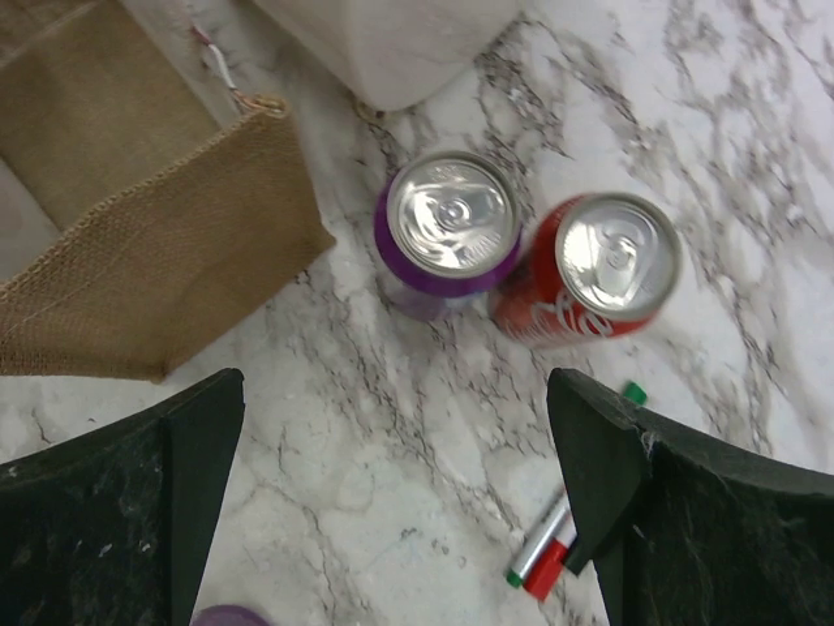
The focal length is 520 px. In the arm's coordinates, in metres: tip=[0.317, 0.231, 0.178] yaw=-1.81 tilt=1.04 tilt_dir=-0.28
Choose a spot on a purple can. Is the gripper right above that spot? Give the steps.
Purple can: at (450, 228)
Spot straight below the gripper: (383, 387)
Gap right in the picture ≈ 0.024 m
Gap up in the picture ≈ 0.061 m
Picture right, in the arm's axes = (cos(yaw), sin(yaw)) = (cos(-1.81), sin(-1.81)) = (-0.237, -0.972)
Picture up, in the arm's axes = (-sin(yaw), cos(yaw)) = (0.972, -0.237)
Move = gap right × picture right + gap up × picture up = 0.024 × (-0.237, -0.972) + 0.061 × (0.972, -0.237) = (0.054, -0.038) m
Target = tip + move = (0.317, 0.231) + (0.054, -0.038) = (0.371, 0.193) m
Length of the move = √(0.054² + (-0.038)²) = 0.066 m
Lined up (within 0.02 m)? 0.066 ≥ 0.02, so no
